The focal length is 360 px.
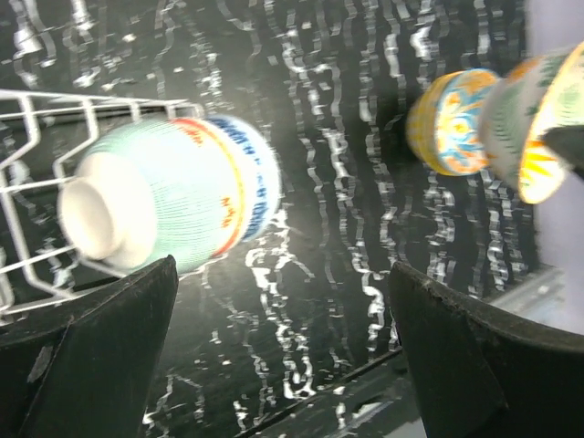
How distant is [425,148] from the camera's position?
0.42 meters

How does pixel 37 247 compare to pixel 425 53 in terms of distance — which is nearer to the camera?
pixel 37 247

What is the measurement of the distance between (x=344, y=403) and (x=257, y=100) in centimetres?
41.3

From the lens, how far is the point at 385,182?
0.47 meters

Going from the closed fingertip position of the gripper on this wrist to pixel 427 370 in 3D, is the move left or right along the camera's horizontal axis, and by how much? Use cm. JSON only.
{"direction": "right", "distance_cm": 4.5}

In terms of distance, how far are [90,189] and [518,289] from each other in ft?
2.31

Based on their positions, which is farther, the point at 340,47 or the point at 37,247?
the point at 340,47

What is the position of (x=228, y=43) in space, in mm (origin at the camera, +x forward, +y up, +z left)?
(362, 181, 58)

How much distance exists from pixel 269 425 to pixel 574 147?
0.43 meters

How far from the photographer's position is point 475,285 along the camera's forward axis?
1.915 ft

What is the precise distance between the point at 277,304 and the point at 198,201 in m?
0.24

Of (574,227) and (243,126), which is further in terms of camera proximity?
(574,227)

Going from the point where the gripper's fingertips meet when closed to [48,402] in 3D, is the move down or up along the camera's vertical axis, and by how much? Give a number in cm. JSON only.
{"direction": "down", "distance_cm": 1.7}

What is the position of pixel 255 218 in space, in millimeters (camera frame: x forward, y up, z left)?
(287, 2, 24)

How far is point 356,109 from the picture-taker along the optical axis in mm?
439

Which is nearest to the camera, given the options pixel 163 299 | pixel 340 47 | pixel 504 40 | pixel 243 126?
pixel 163 299

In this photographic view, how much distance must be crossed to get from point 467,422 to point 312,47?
402 mm

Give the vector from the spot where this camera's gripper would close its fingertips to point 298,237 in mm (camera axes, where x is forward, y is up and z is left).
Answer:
(277, 0, -18)

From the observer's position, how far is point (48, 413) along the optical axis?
0.07 m

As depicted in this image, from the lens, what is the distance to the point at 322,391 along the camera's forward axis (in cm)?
47.2

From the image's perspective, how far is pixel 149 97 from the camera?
33.7 centimetres

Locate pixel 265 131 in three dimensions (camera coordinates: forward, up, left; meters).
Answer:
(0.392, 0.098, 0.022)

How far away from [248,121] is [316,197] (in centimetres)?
11.9

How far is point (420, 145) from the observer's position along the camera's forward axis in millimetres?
429

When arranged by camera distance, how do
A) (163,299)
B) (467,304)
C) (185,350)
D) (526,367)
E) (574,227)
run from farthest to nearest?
1. (574,227)
2. (185,350)
3. (163,299)
4. (467,304)
5. (526,367)

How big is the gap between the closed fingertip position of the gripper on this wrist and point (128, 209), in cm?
10.4

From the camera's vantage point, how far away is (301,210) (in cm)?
42.3
